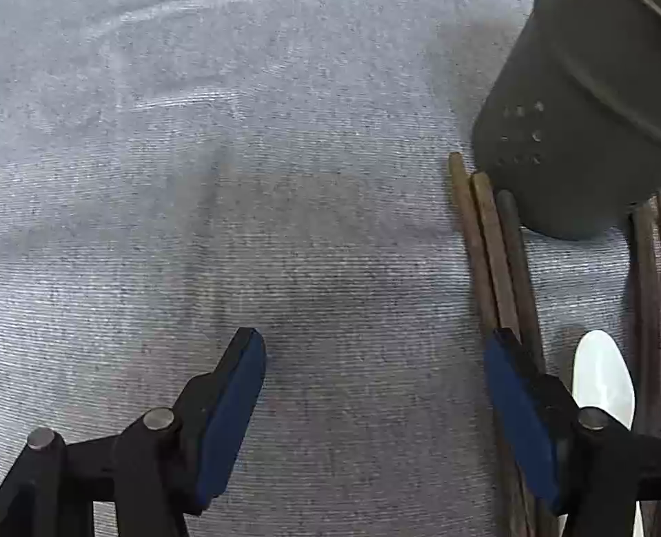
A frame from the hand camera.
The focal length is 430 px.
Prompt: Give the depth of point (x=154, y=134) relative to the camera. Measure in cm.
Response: 15

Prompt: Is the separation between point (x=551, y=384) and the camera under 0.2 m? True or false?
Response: true

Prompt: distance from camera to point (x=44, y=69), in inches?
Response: 7

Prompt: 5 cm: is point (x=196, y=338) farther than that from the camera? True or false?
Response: true

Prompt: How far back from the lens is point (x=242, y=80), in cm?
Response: 16

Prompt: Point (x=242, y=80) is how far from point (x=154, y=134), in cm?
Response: 4

